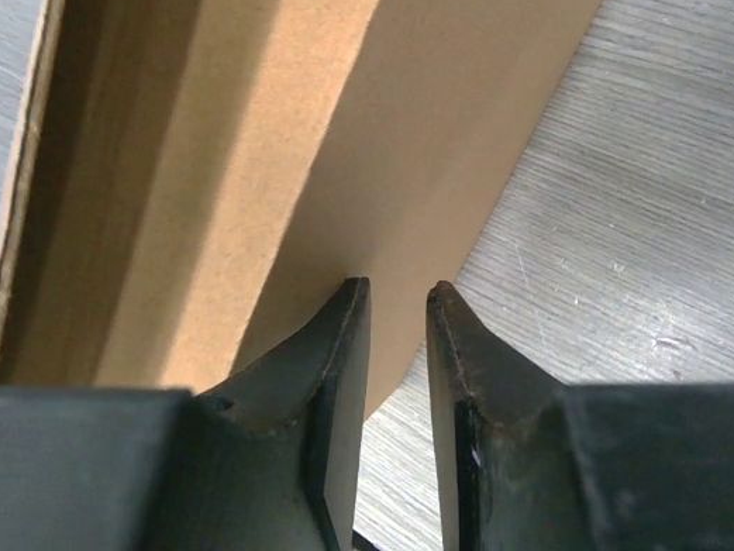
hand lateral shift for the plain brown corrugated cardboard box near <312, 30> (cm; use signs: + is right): -1.4
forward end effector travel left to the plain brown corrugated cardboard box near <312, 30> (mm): 16
